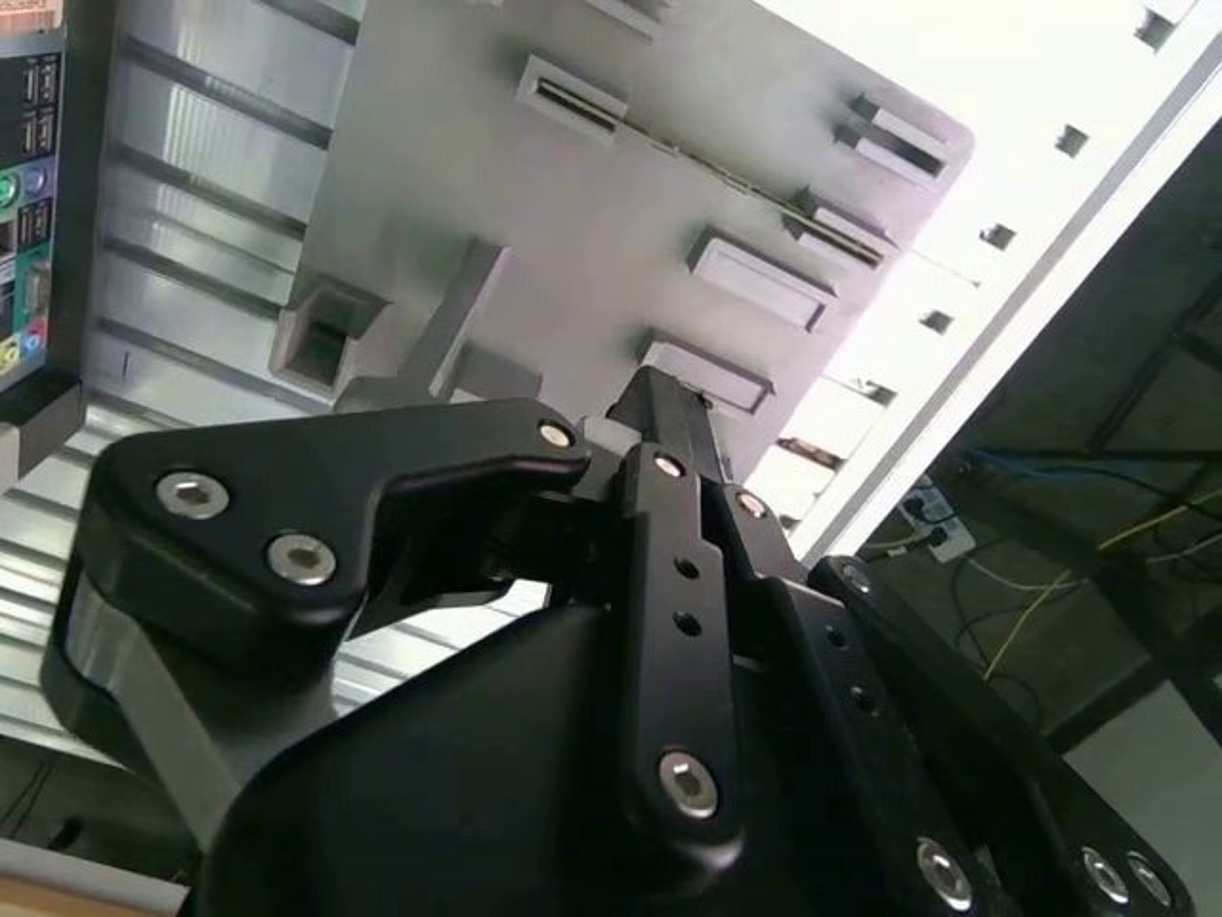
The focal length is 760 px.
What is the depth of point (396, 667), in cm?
44.5
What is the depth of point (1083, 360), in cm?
117.7
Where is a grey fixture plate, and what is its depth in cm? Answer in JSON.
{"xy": [443, 163], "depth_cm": 28.5}
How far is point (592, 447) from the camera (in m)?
0.131
